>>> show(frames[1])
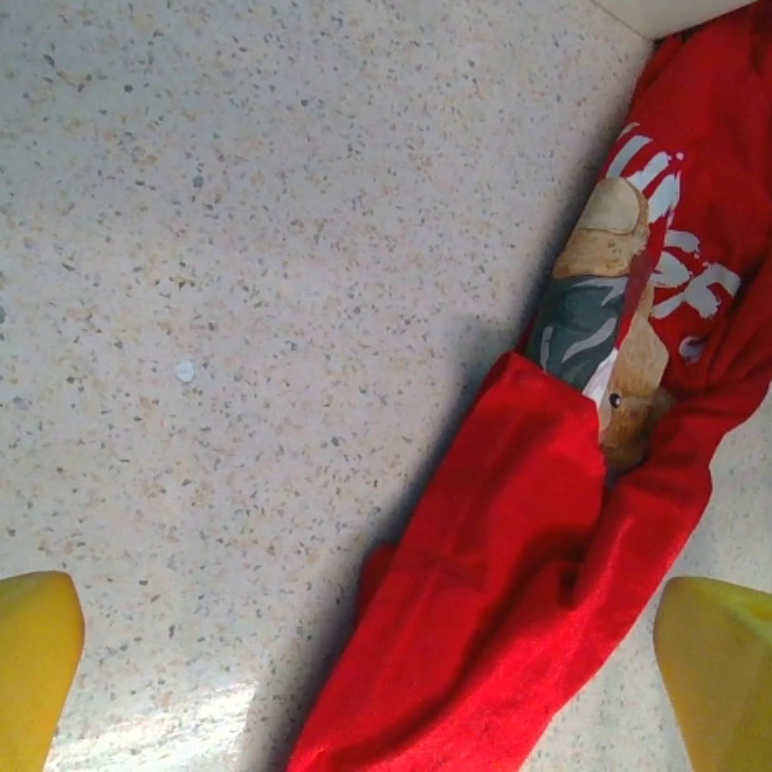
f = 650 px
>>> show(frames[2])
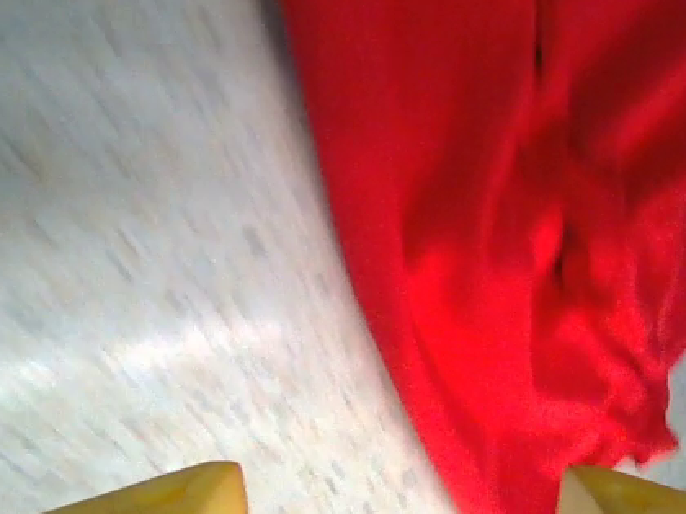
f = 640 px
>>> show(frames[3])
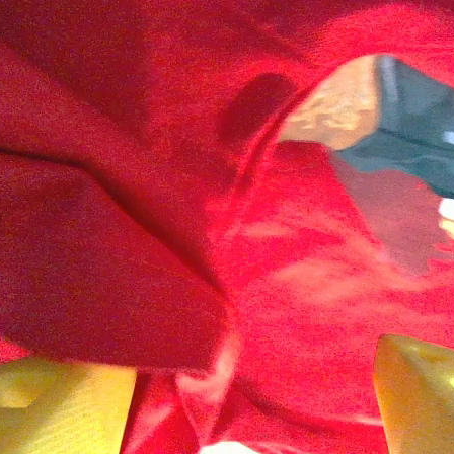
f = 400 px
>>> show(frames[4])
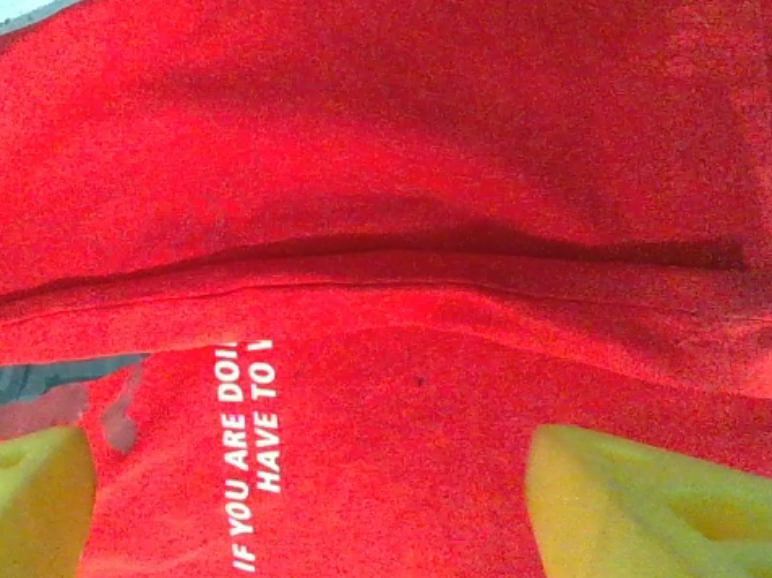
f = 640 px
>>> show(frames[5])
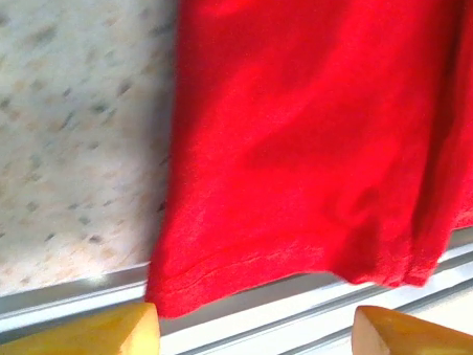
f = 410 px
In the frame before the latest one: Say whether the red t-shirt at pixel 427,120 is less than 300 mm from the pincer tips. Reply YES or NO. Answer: YES.
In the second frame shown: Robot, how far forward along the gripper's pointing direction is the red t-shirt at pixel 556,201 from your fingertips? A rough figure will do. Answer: 114 mm.
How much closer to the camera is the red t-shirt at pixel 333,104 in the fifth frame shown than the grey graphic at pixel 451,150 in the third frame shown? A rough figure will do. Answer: 28 mm.
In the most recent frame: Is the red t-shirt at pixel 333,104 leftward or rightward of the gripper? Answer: Right.
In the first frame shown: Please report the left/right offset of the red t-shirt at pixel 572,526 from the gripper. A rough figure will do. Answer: Right 102 mm.
